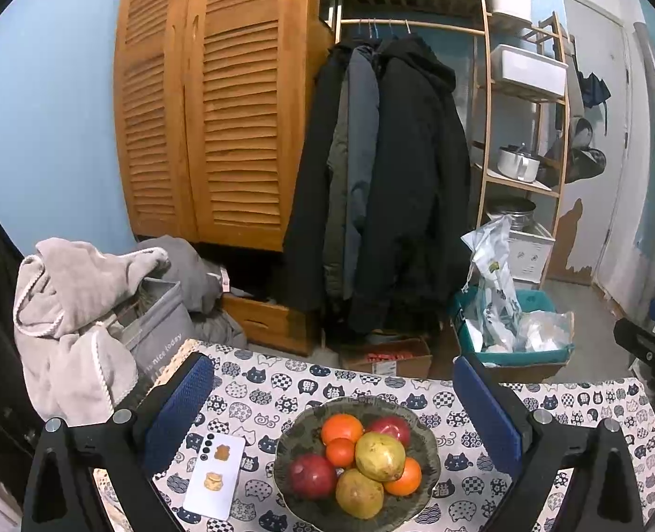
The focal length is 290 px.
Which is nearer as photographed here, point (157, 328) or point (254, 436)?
point (254, 436)

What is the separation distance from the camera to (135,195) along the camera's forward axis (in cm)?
90.7

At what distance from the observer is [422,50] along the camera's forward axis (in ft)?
1.77

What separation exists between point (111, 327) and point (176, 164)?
0.59 m

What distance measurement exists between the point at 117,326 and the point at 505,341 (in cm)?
87.4

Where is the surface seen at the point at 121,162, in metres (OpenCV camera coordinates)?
(-0.787, -0.398, 0.848)

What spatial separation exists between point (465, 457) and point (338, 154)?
2.128 ft

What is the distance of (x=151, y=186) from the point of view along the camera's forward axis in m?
0.86

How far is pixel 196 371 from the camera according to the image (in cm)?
9.6

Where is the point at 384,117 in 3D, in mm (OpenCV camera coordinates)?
(126, -330, 574)

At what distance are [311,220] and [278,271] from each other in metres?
0.40

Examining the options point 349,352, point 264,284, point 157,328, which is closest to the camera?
point 157,328

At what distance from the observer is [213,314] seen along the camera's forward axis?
0.94 m

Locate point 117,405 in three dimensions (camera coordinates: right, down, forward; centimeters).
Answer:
(-38.4, 25.1, 37.8)

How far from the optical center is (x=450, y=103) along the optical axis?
0.80 metres

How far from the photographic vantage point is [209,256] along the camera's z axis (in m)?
1.03

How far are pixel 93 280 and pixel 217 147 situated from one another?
1.620 feet

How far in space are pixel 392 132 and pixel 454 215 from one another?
0.822 feet

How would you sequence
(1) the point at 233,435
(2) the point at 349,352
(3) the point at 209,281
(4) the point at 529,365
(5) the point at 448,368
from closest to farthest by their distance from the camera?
(1) the point at 233,435
(4) the point at 529,365
(5) the point at 448,368
(3) the point at 209,281
(2) the point at 349,352

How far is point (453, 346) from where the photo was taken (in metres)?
0.69

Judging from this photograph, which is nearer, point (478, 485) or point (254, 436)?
point (478, 485)

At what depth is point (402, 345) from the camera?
0.91 metres

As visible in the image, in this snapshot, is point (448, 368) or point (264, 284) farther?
point (264, 284)
